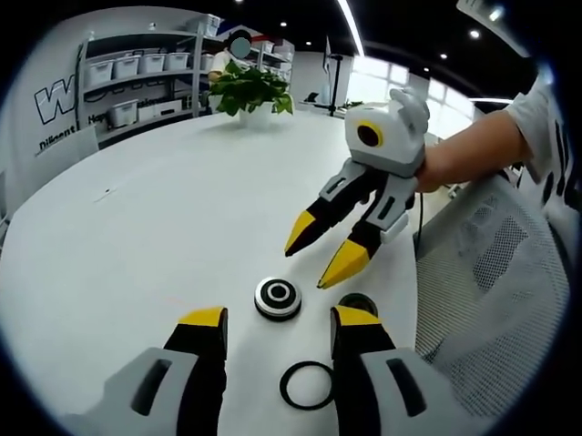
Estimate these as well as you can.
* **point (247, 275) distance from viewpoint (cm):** 19.3
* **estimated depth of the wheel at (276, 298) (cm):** 15.6
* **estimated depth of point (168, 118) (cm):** 187.0
